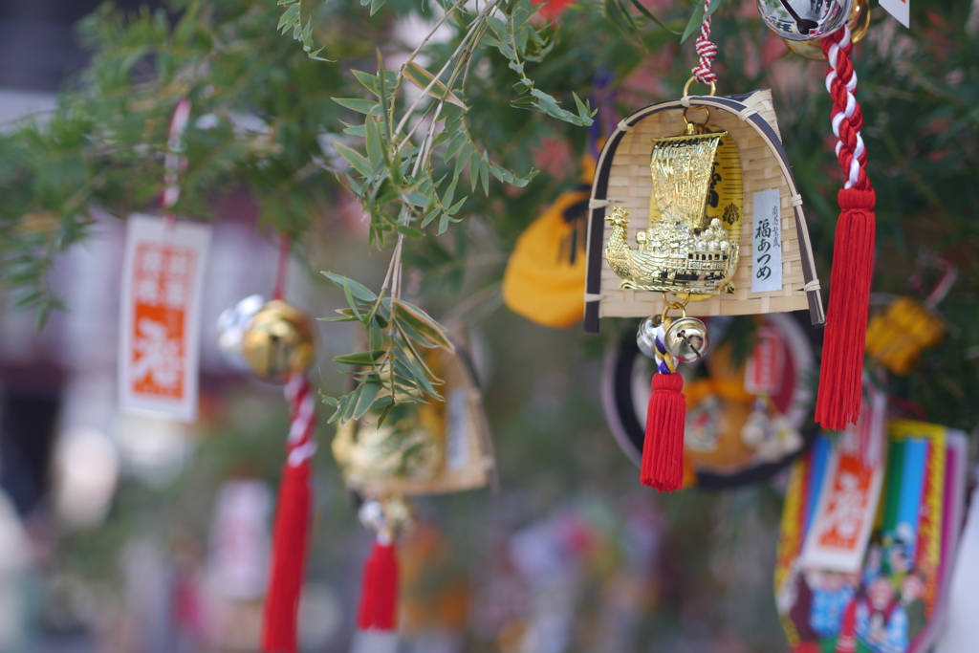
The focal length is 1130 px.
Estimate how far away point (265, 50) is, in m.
0.568
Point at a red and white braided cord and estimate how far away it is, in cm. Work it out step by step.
Position in the image: (846, 110)
Edges: (837, 33), (858, 188)
Size in the image = √((858 - 837)² + (188 - 33)²) = 156 px
Real size ≈ 5.0 cm
Distance from the camera = focal length · real size / size in the image = 1130 · 5.0 / 156 = 36.2 cm
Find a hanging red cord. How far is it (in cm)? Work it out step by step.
Position in the image: (848, 249)
Edges: (842, 427), (848, 29)
Size in the image = √((848 - 842)² + (427 - 29)²) = 398 px
Real size ≈ 12.7 cm
Distance from the camera = focal length · real size / size in the image = 1130 · 12.7 / 398 = 36.1 cm
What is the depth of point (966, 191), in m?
0.491
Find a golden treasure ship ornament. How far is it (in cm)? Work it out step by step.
Position in the image: (685, 217)
Edges: (660, 290), (708, 112)
Size in the image = √((708 - 660)² + (290 - 112)²) = 184 px
Real size ≈ 6.1 cm
Distance from the camera = focal length · real size / size in the image = 1130 · 6.1 / 184 = 37.5 cm
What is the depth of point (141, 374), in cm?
58.6
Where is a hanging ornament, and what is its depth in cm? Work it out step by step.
Position in the image: (694, 236)
Edges: (659, 487), (706, 5)
Size in the image = √((706 - 659)² + (487 - 5)²) = 484 px
Real size ≈ 16.1 cm
Distance from the camera = focal length · real size / size in the image = 1130 · 16.1 / 484 = 37.6 cm
